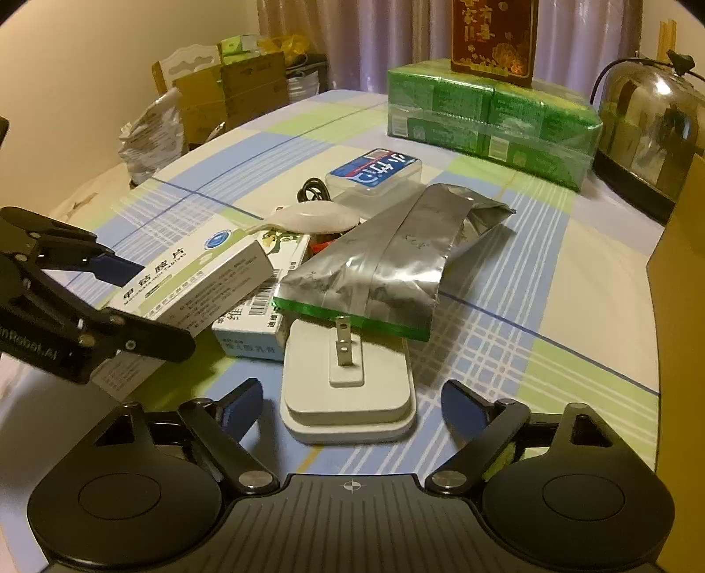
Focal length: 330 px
If the frame were rotated by one half-turn, where would the silver foil pouch sit relative to the wrapped green tissue pack, right or left?
right
In this photo, which way should my eyes move to go from the white plug charger to the wrapped green tissue pack, right or left?
right
For a time-of-flight sensor at the lens, would the wrapped green tissue pack or the silver foil pouch return its echo later? Answer the silver foil pouch or the wrapped green tissue pack.
the wrapped green tissue pack
If a flash went off at the camera, which object would its light reach first, the silver foil pouch or the wrapped green tissue pack?
the silver foil pouch
Turn the image a quarter turn anticlockwise: which of the white plug charger or the wrapped green tissue pack is then nearer the left-hand edge?
the wrapped green tissue pack
